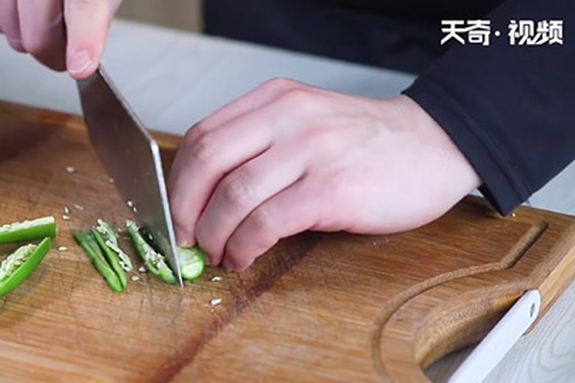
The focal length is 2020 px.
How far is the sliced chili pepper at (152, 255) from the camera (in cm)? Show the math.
Endpoints: (125, 223), (176, 283)
Physical span: about 4.3 cm
Apparent span = sqrt((176 - 125)^2 + (283 - 223)^2) = 79 px
Depth = focal length * physical span / apparent span = 2020 * 4.3 / 79 = 109.9 cm
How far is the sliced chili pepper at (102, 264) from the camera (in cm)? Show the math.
Endpoints: (79, 230), (123, 291)
Physical span: about 4.1 cm
Apparent span = sqrt((123 - 79)^2 + (291 - 230)^2) = 75 px
Depth = focal length * physical span / apparent span = 2020 * 4.1 / 75 = 110.4 cm
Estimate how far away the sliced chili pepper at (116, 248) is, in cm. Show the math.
Endpoints: (98, 219), (132, 269)
Physical span: about 3.4 cm
Apparent span = sqrt((132 - 98)^2 + (269 - 219)^2) = 60 px
Depth = focal length * physical span / apparent span = 2020 * 3.4 / 60 = 114.5 cm
